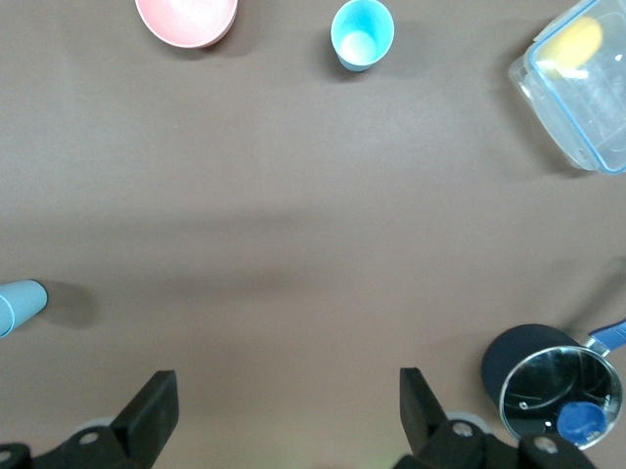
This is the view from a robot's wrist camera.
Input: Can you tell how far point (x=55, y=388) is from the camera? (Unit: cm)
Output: About 67.1 cm
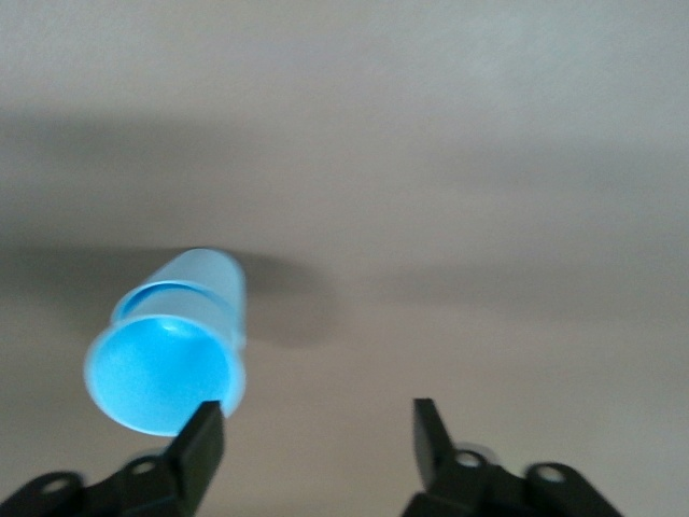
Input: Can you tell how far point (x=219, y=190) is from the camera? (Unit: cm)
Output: About 31.2 cm
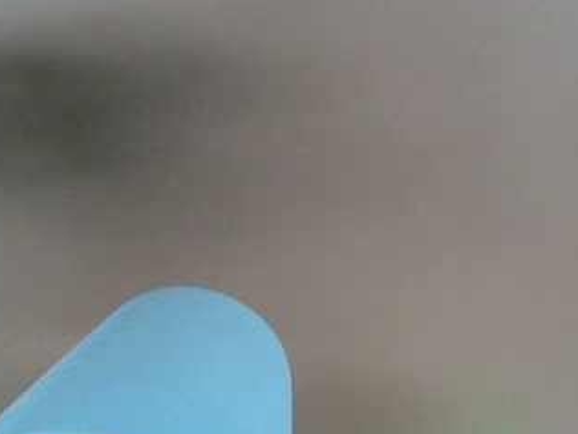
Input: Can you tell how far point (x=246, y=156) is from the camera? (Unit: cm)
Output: About 47.3 cm
